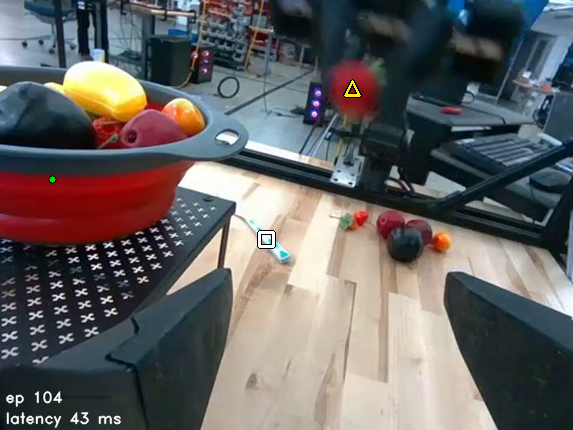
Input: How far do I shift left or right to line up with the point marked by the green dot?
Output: About 134 mm to the left, I think.
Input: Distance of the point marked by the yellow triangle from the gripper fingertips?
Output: Roughly 150 mm.
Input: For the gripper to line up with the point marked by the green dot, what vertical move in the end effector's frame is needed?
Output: Move 9 mm up.
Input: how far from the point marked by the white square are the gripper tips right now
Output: About 343 mm straight-line.
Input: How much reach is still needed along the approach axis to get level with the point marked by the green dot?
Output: 85 mm from the fingertips.
